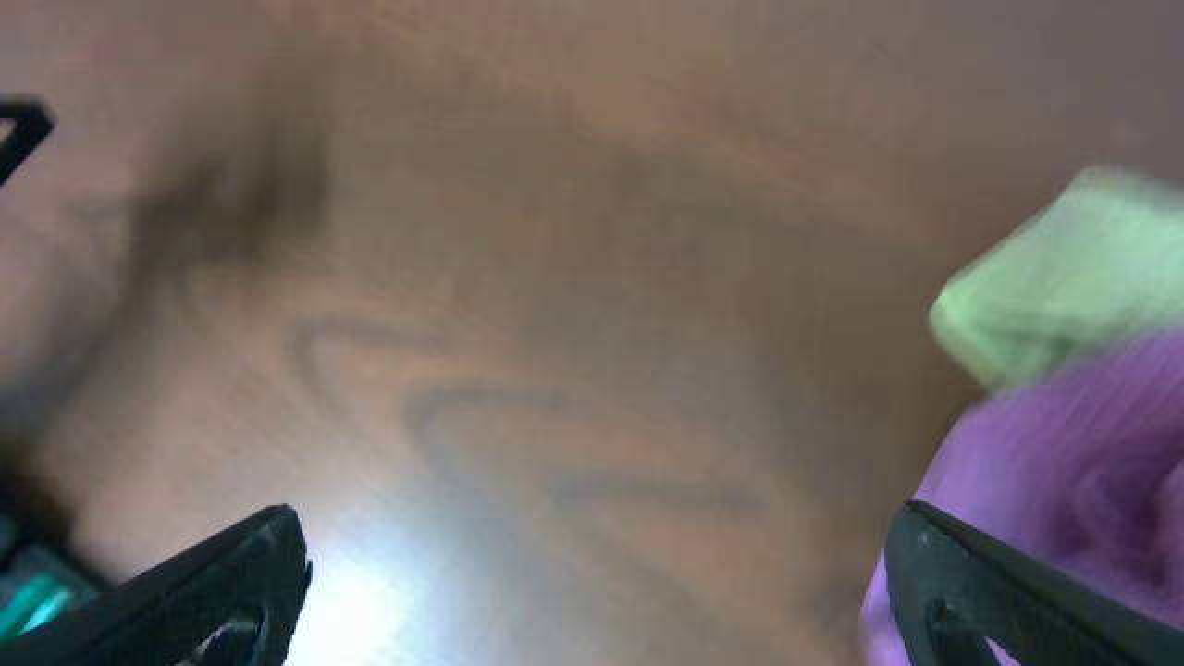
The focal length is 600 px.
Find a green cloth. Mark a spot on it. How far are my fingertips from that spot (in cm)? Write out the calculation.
Where the fingertips would meet: at (585, 550), depth ≈ 9.5 cm
Green cloth: at (1075, 285), depth ≈ 27.5 cm
Forward = object depth - fingertip depth = 27.5 - 9.5 = 18.0 cm
Right of the fingertips ≈ 22.7 cm
Down from the fingertips ≈ -5.5 cm
Total distance = √(forward² + right² + down²) = √(18.0² + 22.7² + (-5.5)²) = 29.5 cm
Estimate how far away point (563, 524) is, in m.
0.317
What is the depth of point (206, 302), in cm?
39.2
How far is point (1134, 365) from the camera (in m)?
0.262
